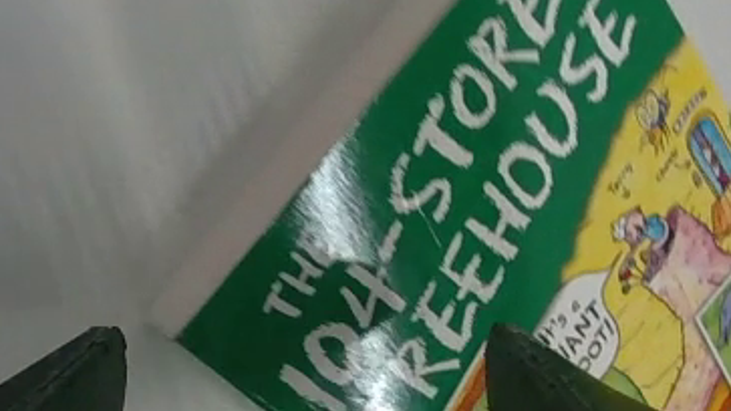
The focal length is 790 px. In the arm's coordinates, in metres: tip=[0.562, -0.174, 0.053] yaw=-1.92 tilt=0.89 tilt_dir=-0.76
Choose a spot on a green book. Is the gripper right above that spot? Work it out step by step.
Green book: at (526, 156)
Spot straight below the gripper: (294, 344)
Gap right in the picture ~ 0.054 m
Gap up in the picture ~ 0.037 m
Picture right, in the arm's axes = (cos(yaw), sin(yaw)) = (cos(-1.92), sin(-1.92)) = (-0.342, -0.940)
Picture up, in the arm's axes = (-sin(yaw), cos(yaw)) = (0.940, -0.342)
Move = gap right * picture right + gap up * picture up = 0.054 * (-0.342, -0.940) + 0.037 * (0.940, -0.342) = (0.016, -0.063) m
Target = tip + move = (0.562, -0.174) + (0.016, -0.063) = (0.578, -0.237) m
Length of the move = sqrt(0.016**2 + (-0.063)**2) = 0.065 m
Lined up (within 0.02 m)? 0.065 >= 0.02, so no
